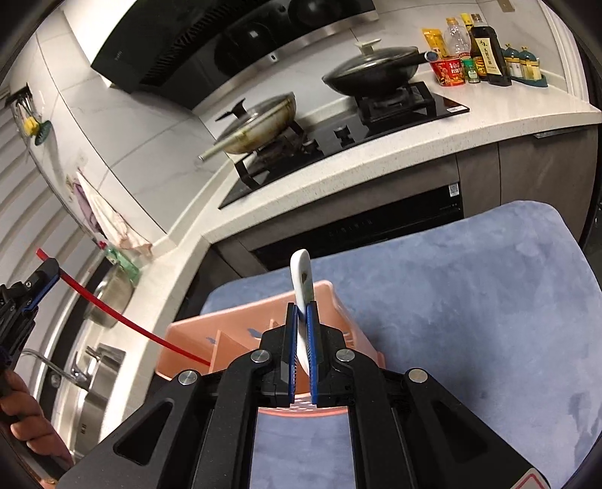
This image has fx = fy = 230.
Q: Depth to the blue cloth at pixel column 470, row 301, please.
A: 0.208m.
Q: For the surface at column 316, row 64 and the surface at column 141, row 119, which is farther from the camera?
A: It's the surface at column 316, row 64.
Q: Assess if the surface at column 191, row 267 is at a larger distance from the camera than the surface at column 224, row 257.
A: No
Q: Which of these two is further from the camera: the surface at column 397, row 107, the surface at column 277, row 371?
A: The surface at column 397, row 107 lies farther out.
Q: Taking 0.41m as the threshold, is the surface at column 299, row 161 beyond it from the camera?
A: Yes
